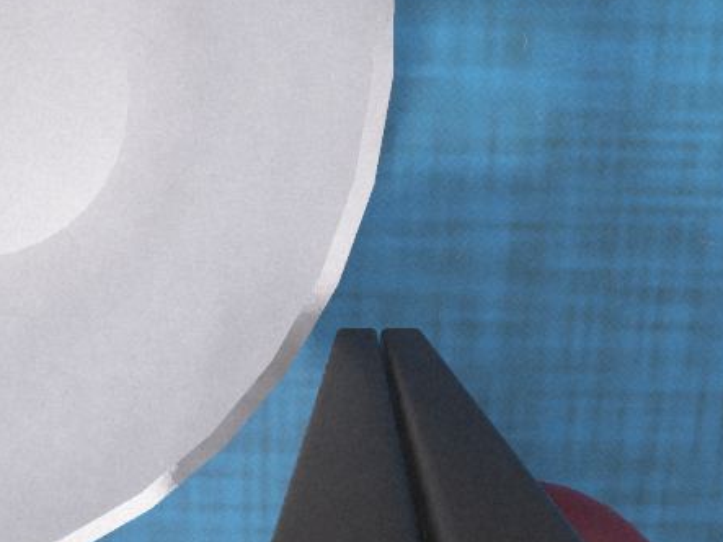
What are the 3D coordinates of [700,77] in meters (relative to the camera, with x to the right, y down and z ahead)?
(0.080, -0.046, 0.138)

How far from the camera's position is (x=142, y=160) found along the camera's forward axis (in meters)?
0.120

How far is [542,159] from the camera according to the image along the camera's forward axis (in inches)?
5.36

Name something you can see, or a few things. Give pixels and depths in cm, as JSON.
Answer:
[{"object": "bowl", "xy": [57, 199], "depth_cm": 12.0}]

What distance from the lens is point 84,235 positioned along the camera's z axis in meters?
0.121

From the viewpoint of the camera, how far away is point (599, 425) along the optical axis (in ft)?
0.484

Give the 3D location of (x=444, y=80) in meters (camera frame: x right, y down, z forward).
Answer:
(0.019, -0.045, 0.131)

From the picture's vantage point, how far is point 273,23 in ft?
0.331

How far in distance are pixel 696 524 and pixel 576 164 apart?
4.03 inches

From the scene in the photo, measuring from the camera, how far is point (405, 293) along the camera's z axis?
0.449ft

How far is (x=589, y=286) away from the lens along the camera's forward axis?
14.2cm

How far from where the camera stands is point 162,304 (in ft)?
0.365
